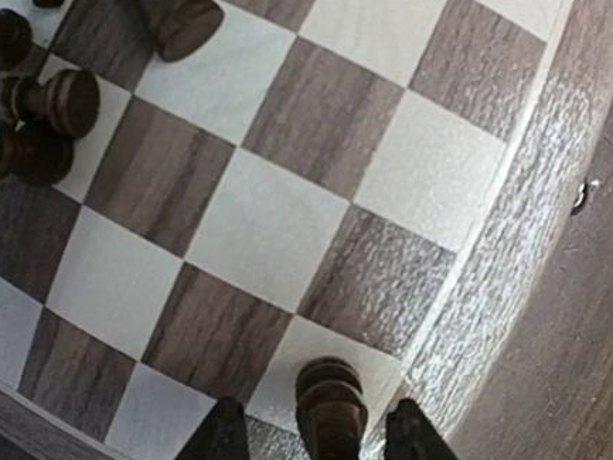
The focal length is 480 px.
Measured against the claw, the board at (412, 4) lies right.
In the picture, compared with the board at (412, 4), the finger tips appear lower.
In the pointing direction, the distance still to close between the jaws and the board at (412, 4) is 0.058 meters.
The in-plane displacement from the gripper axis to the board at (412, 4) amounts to 0.024 meters right and 0.079 meters up.
